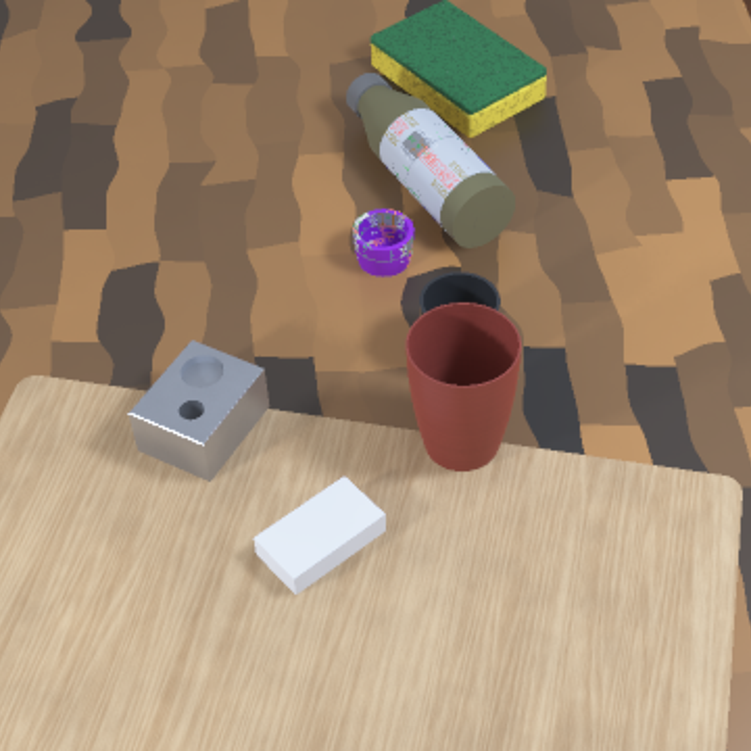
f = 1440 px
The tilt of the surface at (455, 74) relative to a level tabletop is 0 degrees.
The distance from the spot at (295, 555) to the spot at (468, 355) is 149 millimetres.
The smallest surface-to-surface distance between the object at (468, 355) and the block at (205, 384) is 87 millimetres.
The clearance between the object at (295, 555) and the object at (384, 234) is 168 millimetres.
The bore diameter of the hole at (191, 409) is 14 millimetres.
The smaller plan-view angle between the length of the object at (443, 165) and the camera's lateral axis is 60 degrees.
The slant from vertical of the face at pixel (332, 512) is 90 degrees.
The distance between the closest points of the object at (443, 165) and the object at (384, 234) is 18 millimetres.
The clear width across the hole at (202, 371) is 24 millimetres.
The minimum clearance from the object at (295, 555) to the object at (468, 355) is 47 millimetres.
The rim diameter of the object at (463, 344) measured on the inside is 58 millimetres.
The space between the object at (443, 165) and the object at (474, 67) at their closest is 23 millimetres.
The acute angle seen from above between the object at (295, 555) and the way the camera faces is 52 degrees.
